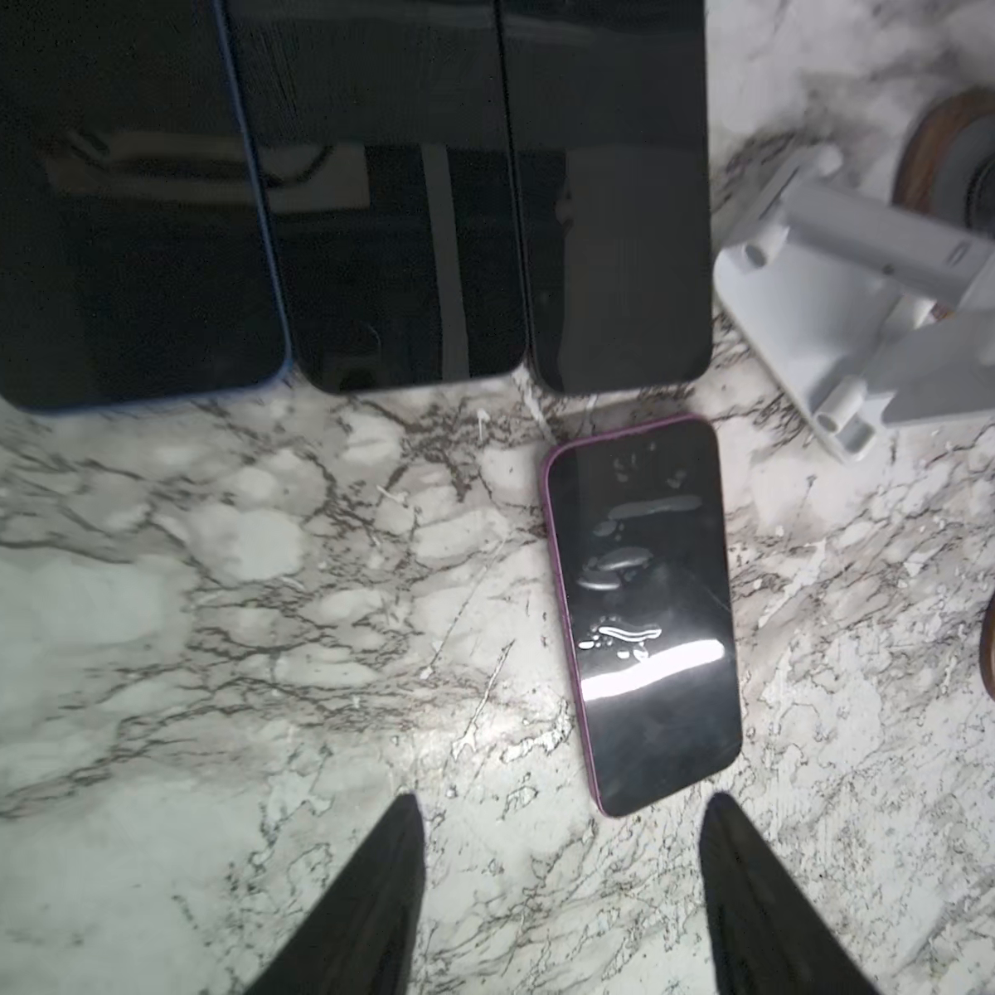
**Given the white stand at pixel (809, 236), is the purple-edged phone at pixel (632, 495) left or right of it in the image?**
Left

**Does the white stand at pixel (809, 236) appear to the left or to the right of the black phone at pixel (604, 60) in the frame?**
Right

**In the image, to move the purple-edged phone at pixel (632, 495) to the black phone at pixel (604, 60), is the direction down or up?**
Up

